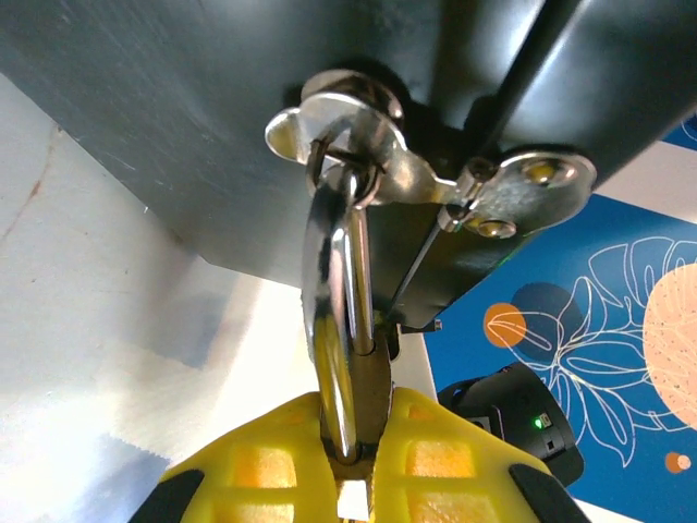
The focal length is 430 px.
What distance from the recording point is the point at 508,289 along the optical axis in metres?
0.607

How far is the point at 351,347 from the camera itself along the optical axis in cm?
8.6

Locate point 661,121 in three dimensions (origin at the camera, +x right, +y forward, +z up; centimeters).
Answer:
(3.6, 4.9, 1.6)

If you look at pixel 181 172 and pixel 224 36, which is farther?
pixel 181 172

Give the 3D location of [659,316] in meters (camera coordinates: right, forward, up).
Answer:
(0.440, 0.601, -0.079)

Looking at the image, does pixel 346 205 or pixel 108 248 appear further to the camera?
pixel 108 248

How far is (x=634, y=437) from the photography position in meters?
0.572

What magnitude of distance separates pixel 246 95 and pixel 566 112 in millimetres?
43

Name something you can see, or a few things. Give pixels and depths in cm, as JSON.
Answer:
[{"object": "small brass padlock", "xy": [376, 376], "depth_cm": 8.6}]

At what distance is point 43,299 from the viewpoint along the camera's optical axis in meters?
0.096

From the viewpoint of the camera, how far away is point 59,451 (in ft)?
0.394

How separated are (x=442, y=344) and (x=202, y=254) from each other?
1.604 ft

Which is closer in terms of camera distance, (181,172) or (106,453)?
(181,172)

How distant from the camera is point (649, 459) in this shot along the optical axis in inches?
22.33

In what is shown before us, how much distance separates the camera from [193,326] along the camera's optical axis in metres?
0.187

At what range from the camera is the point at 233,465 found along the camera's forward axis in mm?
65

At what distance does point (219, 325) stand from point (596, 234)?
0.590 metres
